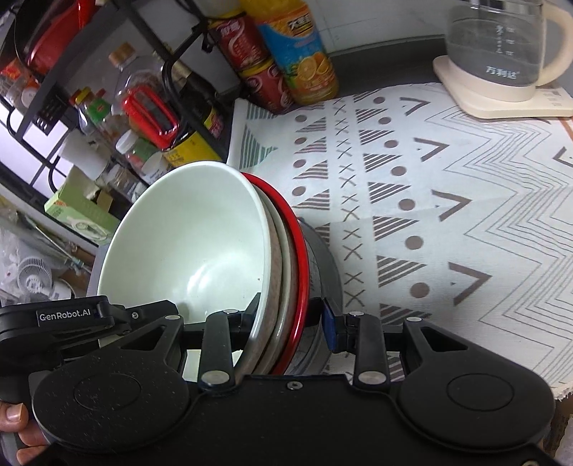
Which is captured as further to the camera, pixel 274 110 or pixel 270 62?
pixel 274 110

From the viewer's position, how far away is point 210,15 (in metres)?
0.29

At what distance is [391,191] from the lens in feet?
0.87

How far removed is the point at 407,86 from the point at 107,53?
0.53 m

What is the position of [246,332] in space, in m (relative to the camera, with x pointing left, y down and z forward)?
(0.018, 0.036, 0.094)

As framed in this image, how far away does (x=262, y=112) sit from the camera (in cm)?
37.4

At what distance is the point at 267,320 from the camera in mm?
95

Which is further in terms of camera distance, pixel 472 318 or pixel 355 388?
pixel 472 318

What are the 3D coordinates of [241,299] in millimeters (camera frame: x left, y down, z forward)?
(35, 41, 169)

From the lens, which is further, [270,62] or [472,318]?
[270,62]

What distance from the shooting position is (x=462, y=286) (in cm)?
19.6

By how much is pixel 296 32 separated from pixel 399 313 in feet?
1.13

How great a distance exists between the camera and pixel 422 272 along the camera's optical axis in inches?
8.53

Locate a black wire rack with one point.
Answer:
[143, 30]

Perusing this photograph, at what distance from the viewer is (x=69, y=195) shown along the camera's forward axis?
342 millimetres

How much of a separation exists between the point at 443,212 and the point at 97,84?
623mm

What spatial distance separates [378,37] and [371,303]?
409 mm

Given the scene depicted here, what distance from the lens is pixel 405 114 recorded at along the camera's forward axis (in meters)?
0.30
